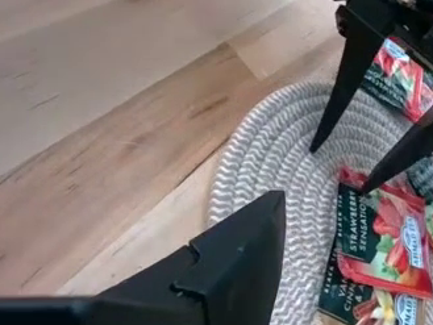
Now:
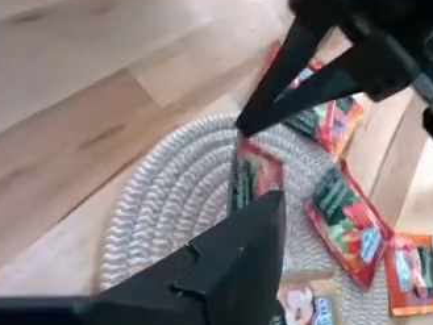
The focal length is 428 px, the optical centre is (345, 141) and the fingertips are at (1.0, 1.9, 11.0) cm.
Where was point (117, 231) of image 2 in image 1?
[220, 194]
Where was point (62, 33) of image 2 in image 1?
[171, 10]
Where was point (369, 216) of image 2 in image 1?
out of view
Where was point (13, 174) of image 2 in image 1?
[139, 139]
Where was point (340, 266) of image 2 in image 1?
[429, 246]
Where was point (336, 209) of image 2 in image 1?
[428, 190]
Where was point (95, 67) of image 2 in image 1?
[200, 42]
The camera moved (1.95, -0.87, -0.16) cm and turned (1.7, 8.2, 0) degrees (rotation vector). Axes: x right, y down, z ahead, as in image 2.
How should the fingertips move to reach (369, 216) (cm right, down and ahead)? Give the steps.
In image 1: out of view, so can't triangulate
Depth ≈ 32.8 cm
Right of the camera = (x - centre x) × depth / focal length = (369 - 345) × 32.8 / 428 = 1.8 cm
Down from the camera = (y - centre y) × depth / focal length = (216 - 141) × 32.8 / 428 = 5.7 cm
From the fingertips = (right, down, depth) - fingertips = (1.8, 5.7, 32.8) - (1.0, 1.9, 11.0) = (0.8, 3.8, 21.8) cm
Between the fingers? no
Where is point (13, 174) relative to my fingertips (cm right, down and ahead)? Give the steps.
In image 1: (139, 139)
Lens distortion: small
With the camera's turn undone = (139, 139) rotated by (-1.7, -8.2, 0) degrees = (57, 152)
Shift in x = 57 - 13 = 44 px
Pixels from centre = 57 - 345 = -288 px
Depth = (focal length × move right - pixels from centre × move ahead) / shift = (428 × 1.95 - (-288) × (-0.16)) / 44 = (834.6 - 46.08) / 44 = 788.52 / 44 = 17.9 cm
Right of the camera ≈ -14.1 cm
Down from the camera ≈ 1.4 cm
From the fingertips = (right, down, depth) - fingertips = (-14.1, 1.4, 17.9) - (1.0, 1.9, 11.0) = (-15.1, -0.5, 6.9) cm
Between the fingers? no
